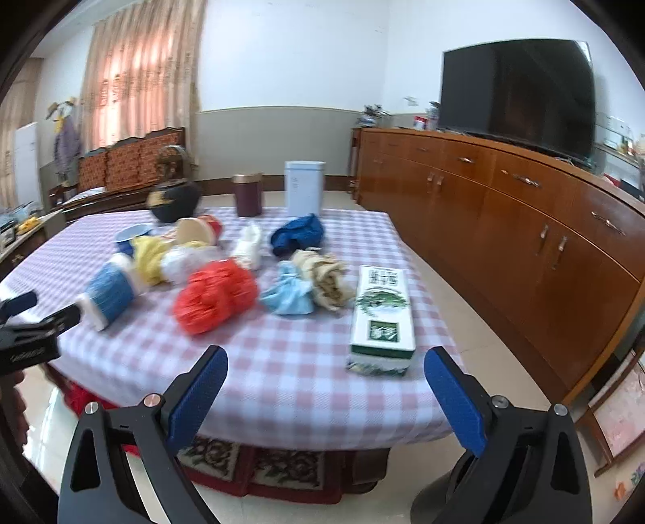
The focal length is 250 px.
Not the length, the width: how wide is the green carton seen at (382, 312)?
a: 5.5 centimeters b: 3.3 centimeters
a
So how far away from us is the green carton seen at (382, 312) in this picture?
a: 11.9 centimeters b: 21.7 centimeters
b
